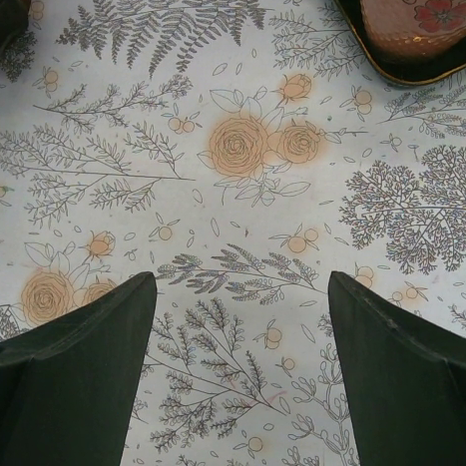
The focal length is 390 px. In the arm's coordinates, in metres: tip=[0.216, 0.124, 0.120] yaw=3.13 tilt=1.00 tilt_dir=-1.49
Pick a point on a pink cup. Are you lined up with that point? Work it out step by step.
Pink cup: at (424, 17)
Where the gripper would land, going straight down: (268, 280)
Offset right in the image ≈ 0.081 m
Offset up in the image ≈ 0.120 m
Image right, in the arm's axes = (cos(yaw), sin(yaw)) = (cos(3.13), sin(3.13)) = (-1.000, 0.012)
Image up, in the arm's axes = (-sin(yaw), cos(yaw)) = (-0.012, -1.000)
Move = offset right × image right + offset up × image up = 0.081 × (-1.000, 0.012) + 0.120 × (-0.012, -1.000) = (-0.082, -0.119) m
New position = tip + move = (0.216, 0.124) + (-0.082, -0.119) = (0.134, 0.005) m
Distance to move = √((-0.082)² + (-0.119)²) = 0.145 m
Lined up (within 0.02 m)? 0.145 ≥ 0.02, so no
